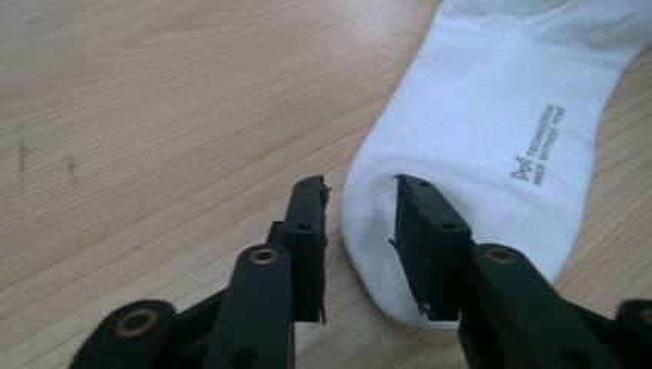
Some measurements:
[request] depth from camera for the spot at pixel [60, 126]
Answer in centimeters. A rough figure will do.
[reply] Somewhere near 16 centimeters.
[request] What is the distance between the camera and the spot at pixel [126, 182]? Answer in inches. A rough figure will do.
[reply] The depth is 6 inches.
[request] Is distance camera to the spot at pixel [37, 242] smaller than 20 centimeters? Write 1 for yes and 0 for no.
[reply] 1
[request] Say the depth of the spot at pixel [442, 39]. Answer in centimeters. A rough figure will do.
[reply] The spot at pixel [442, 39] sits about 15 centimeters away.
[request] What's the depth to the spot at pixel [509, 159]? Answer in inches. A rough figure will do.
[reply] Somewhere near 5 inches.
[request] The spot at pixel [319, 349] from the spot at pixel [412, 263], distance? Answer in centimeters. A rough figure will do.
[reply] It's about 5 centimeters.
